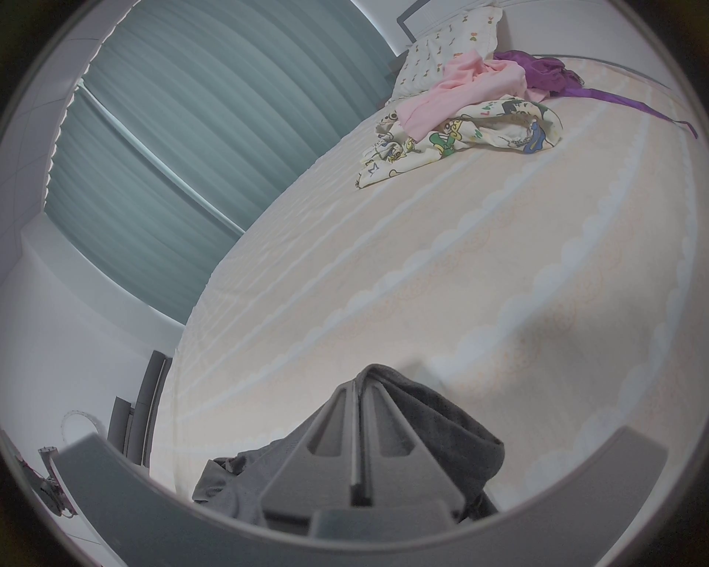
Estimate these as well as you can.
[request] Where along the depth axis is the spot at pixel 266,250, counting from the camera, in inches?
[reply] 18 in.
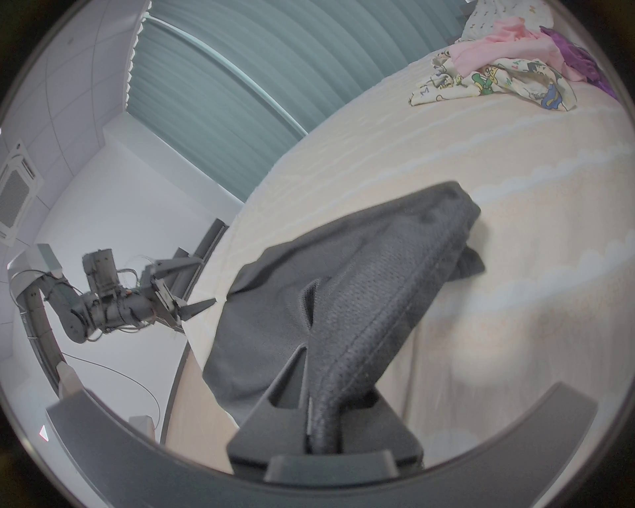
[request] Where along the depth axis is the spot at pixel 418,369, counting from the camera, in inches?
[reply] 3 in.
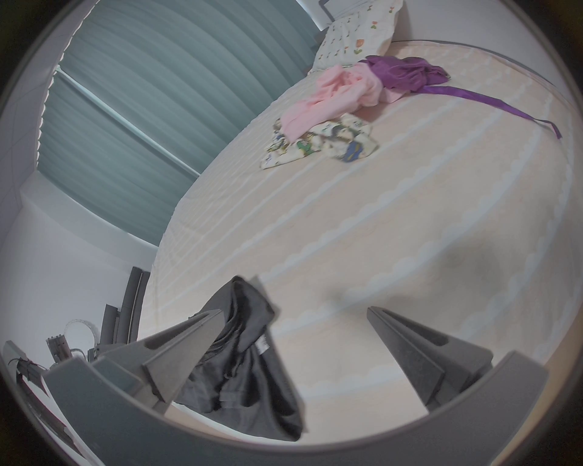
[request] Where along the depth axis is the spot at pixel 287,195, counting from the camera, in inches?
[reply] 11 in.
